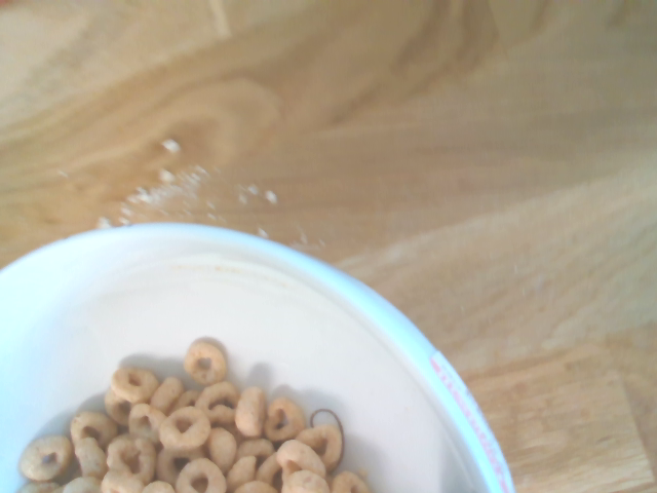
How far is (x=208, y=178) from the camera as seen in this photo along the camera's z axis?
24.7 centimetres

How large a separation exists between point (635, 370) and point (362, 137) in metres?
0.125

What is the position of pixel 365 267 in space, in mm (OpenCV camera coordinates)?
(13, 10, 231)

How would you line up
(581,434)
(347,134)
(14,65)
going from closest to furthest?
(581,434), (347,134), (14,65)

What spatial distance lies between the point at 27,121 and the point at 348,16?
0.143m

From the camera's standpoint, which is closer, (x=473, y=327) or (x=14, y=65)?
(x=473, y=327)

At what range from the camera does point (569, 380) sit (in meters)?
0.214

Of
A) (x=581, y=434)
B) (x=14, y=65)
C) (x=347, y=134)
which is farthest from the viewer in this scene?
(x=14, y=65)

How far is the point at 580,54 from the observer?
224 mm

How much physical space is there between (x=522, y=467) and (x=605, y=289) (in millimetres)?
67

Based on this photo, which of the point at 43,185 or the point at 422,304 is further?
the point at 43,185

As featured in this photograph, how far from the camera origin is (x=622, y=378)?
0.211 meters

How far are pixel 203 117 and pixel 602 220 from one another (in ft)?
0.507

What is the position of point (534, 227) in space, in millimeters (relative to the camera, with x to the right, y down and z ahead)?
(72, -5, 221)

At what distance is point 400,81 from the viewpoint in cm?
23.6

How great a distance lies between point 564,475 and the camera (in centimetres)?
21.2

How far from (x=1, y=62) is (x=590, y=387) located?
271 mm

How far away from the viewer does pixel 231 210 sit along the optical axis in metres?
0.244

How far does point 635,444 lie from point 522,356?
1.77 inches

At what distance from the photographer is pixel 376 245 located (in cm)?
23.1

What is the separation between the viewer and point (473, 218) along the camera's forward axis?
225 mm

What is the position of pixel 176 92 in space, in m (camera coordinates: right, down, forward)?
(-0.063, -0.060, 0.254)

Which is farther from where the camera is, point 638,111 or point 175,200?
point 175,200
